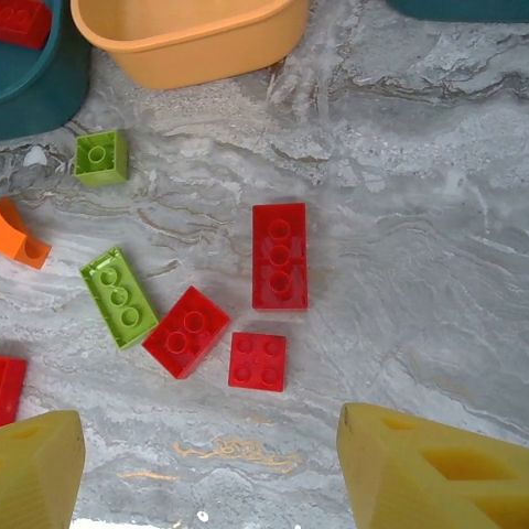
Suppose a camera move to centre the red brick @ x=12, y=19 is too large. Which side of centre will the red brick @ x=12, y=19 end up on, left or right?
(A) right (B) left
(A) right
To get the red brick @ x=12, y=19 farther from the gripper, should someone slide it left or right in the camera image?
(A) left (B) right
(A) left
